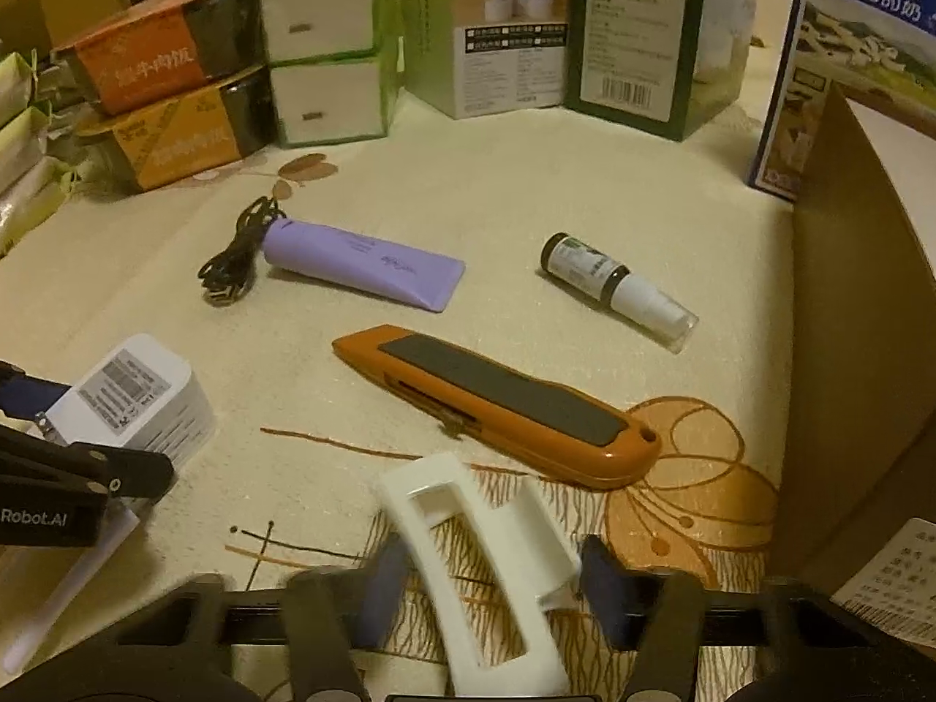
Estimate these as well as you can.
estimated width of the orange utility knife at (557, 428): 3 cm
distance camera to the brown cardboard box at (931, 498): 10 cm
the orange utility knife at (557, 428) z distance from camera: 20 cm
